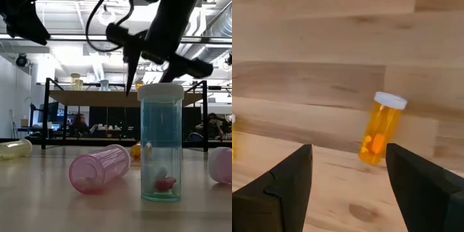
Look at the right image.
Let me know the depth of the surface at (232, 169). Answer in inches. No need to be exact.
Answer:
Estimated at 11 inches.
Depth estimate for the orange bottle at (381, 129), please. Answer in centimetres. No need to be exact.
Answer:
The camera is 19 centimetres from the orange bottle at (381, 129).
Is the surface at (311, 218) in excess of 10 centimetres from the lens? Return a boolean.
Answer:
true
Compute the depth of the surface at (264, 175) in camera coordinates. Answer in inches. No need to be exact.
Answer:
Around 3 inches.
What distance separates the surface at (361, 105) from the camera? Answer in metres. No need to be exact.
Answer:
The surface at (361, 105) sits about 0.20 metres away.
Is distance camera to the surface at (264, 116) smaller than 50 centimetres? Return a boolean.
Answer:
true
